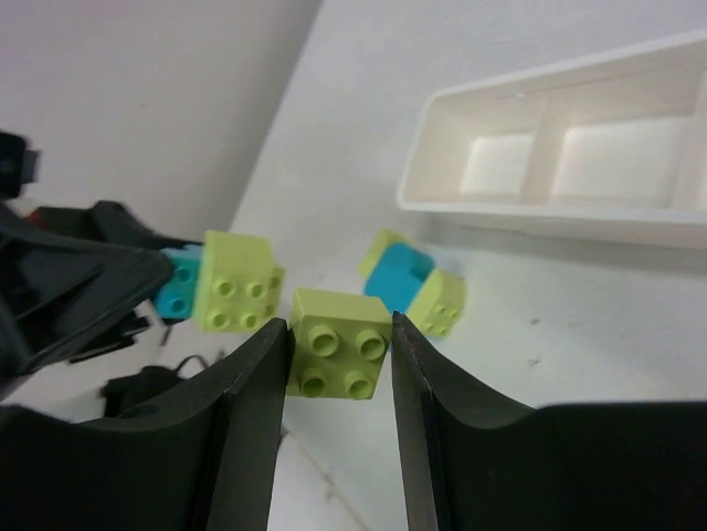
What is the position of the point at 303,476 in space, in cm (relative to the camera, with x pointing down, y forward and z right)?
(20.0, 41.8, -5.1)

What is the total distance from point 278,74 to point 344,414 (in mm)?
589

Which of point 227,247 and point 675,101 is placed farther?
point 675,101

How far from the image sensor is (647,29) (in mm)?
288

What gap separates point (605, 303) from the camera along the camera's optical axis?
26.3 centimetres

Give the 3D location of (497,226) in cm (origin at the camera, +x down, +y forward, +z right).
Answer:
(-3.0, 30.9, 10.1)

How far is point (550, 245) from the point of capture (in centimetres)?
29.9

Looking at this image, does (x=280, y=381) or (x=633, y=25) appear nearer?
(x=280, y=381)

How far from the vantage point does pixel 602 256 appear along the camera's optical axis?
0.27m

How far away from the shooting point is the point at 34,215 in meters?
0.27

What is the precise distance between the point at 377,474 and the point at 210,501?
0.32 metres

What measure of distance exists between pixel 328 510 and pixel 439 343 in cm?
18.2

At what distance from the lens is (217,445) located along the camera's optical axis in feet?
0.23

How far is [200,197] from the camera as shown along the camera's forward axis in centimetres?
73.3

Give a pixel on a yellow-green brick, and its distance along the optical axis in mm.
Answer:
(339, 358), 142 mm

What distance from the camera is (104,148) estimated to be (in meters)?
0.63

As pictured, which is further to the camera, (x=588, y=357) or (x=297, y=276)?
(x=297, y=276)

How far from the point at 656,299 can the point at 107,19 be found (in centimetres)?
70.9
